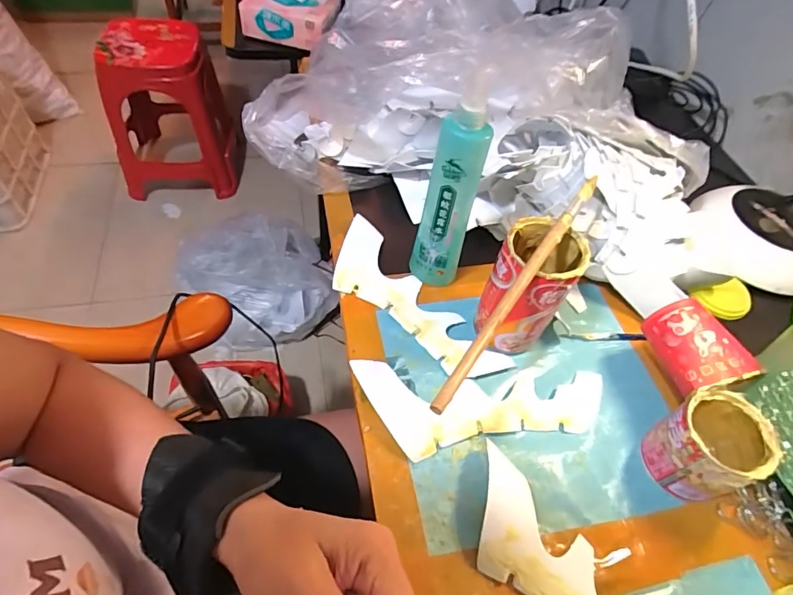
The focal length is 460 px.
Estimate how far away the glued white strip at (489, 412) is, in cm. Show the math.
Edge pixels: (351, 371), (603, 385)
Actual span parallel to the image plane: about 21.8 cm
Span in pixels = sqrt((603 - 351)^2 + (385 - 371)^2) = 252 px
Depth = focal length * actual span / span in pixels = 460 * 21.8 / 252 = 39.8 cm
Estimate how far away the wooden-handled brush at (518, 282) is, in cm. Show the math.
Edge pixels: (594, 176), (433, 411)
Actual span parallel to the image plane: about 20.5 cm
Span in pixels = sqrt((594 - 433)^2 + (411 - 176)^2) = 285 px
Depth = focal length * actual span / span in pixels = 460 * 20.5 / 285 = 33.1 cm
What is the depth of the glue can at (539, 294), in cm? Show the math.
Edge pixels: (571, 228), (489, 347)
Actual span parallel to the image plane: about 12.8 cm
Span in pixels = sqrt((571 - 489)^2 + (347 - 228)^2) = 145 px
Depth = focal length * actual span / span in pixels = 460 * 12.8 / 145 = 40.6 cm
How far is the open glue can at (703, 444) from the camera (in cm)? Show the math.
Edge pixels: (665, 490), (760, 410)
Actual span parallel to the image plane: about 9.8 cm
Span in pixels = sqrt((760 - 665)^2 + (490 - 410)^2) = 124 px
Depth = focal length * actual span / span in pixels = 460 * 9.8 / 124 = 36.4 cm
